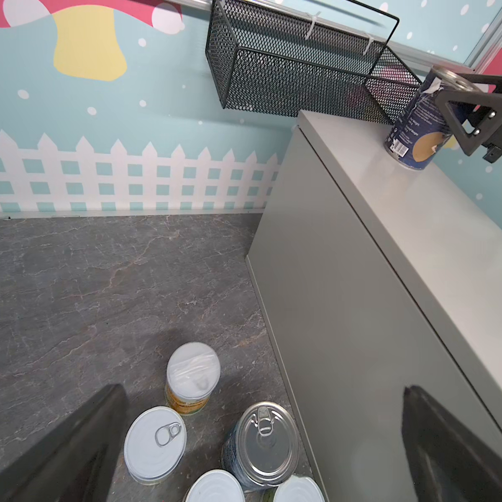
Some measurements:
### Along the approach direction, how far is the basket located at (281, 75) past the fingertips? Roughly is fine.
39 centimeters.

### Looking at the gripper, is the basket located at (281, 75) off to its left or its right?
Right.

